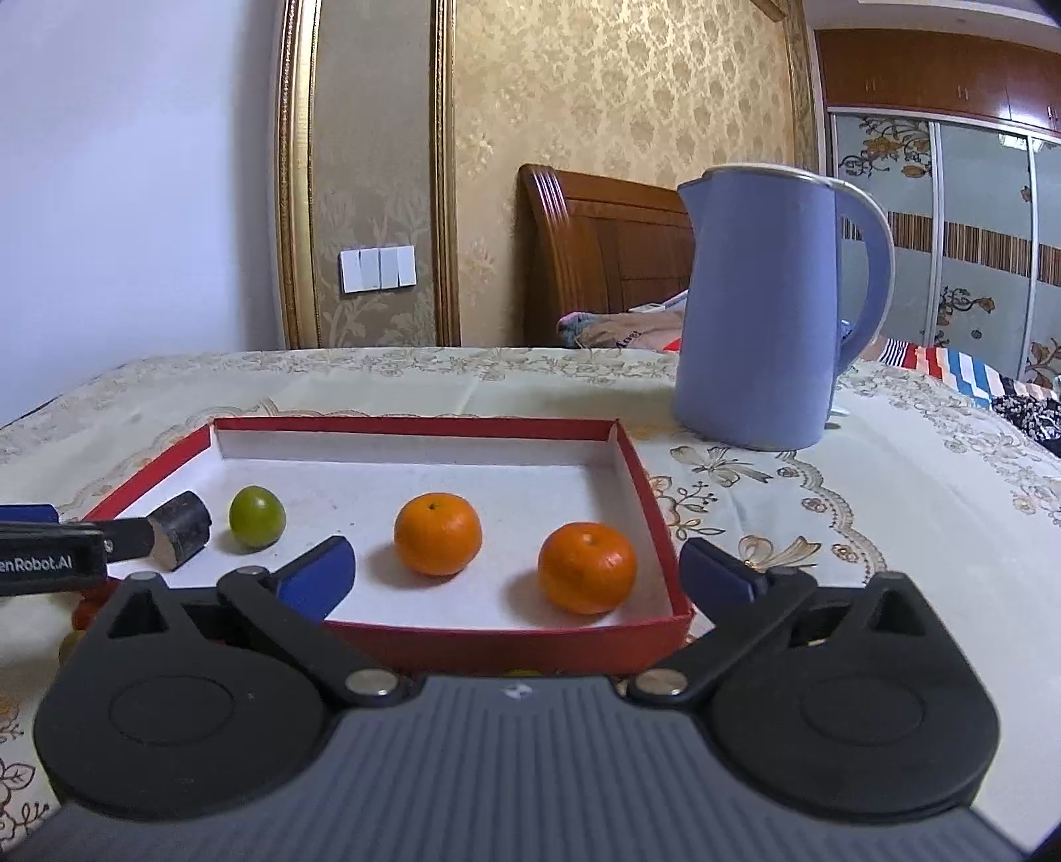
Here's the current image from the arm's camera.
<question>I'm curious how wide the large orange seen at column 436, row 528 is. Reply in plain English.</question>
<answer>Around 42 mm across.</answer>
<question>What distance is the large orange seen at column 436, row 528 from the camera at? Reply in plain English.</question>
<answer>Depth: 224 mm.</answer>
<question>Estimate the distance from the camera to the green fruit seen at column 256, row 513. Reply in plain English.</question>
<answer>241 mm from the camera.</answer>
